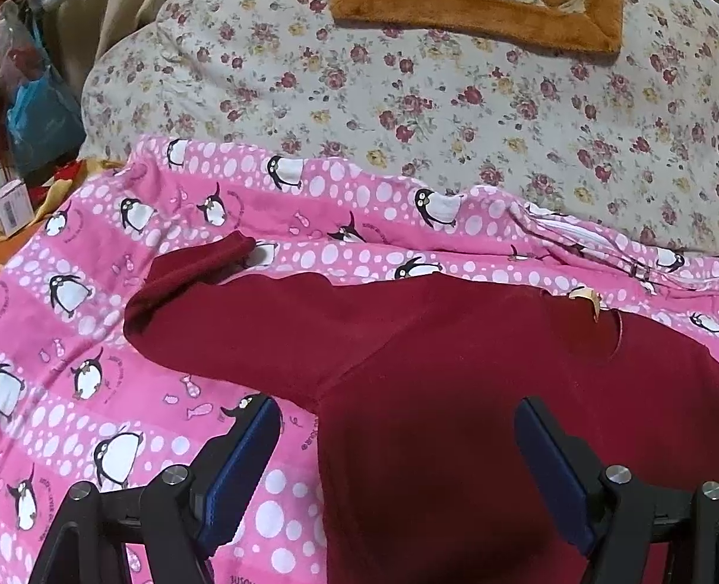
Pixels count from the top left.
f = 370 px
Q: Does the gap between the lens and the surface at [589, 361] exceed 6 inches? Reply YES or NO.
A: YES
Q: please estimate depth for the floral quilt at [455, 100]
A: Approximately 15.5 inches
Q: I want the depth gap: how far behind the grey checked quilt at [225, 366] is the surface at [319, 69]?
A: I can't answer that: there isn't a grey checked quilt in the photo.
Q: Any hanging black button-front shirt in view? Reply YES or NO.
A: NO
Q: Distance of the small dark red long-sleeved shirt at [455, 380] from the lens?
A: Approximately 9.5 inches
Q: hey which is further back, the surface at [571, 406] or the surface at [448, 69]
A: The surface at [448, 69]
